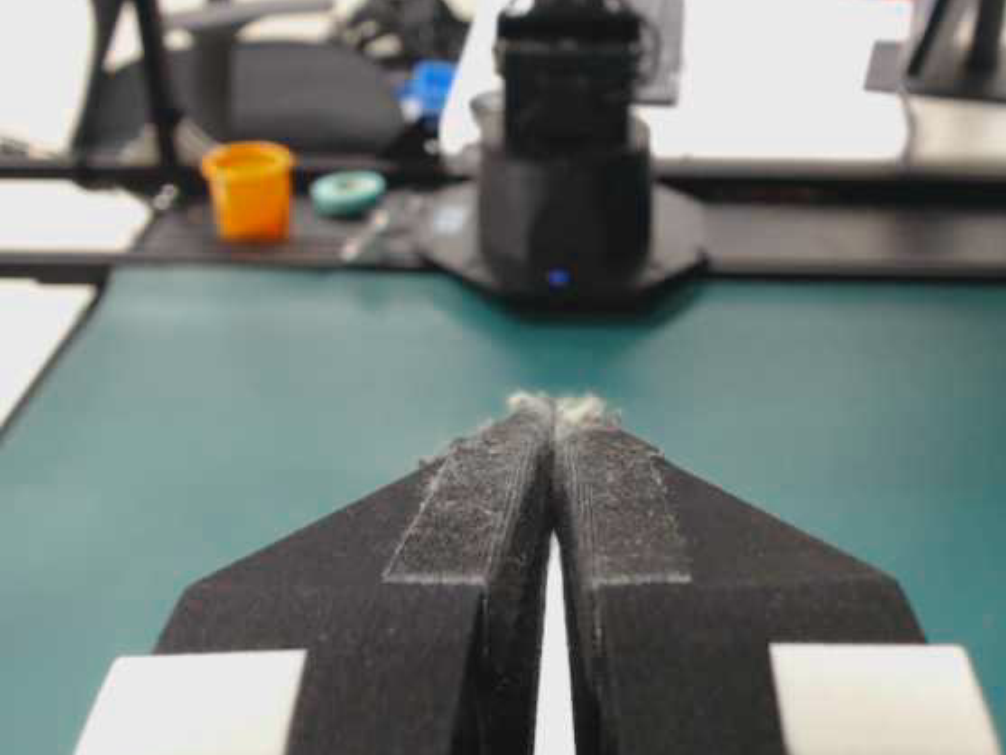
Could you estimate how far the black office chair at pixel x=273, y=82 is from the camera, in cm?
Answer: 193 cm.
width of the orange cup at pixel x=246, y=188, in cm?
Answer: 6 cm.
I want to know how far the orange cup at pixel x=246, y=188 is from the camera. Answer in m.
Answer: 0.85 m.
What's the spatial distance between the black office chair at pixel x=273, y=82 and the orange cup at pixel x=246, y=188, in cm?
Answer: 116 cm.
